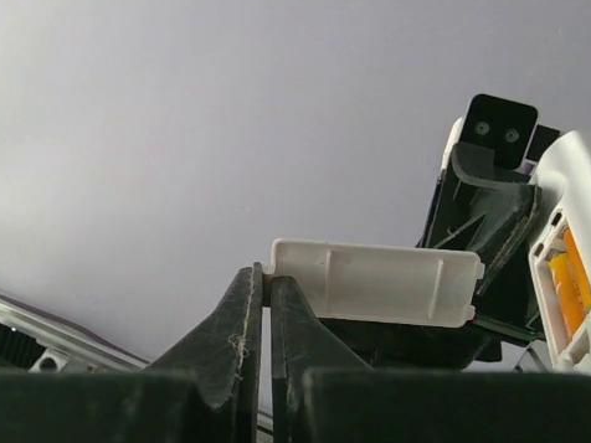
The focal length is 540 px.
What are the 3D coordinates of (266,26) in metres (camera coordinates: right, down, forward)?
(-0.034, -0.223, 0.615)

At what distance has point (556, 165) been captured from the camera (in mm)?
202

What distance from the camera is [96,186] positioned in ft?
2.26

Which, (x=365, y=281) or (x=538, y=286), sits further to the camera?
(x=538, y=286)

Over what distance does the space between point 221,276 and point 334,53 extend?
31.3 centimetres

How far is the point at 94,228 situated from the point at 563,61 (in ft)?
1.97

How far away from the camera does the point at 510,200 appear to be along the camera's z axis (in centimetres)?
21.1

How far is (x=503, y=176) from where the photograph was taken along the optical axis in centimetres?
30.8

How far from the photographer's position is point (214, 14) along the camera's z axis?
0.62m

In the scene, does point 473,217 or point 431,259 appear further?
point 473,217

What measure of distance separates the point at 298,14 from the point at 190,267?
34.2cm

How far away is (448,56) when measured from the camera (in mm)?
606

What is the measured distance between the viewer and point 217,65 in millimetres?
632

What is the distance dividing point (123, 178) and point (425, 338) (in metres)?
0.48

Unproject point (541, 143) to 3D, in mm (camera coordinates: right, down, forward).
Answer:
(149, -47, 330)

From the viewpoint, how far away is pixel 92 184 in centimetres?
68.8

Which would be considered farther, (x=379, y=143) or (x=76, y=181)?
(x=76, y=181)
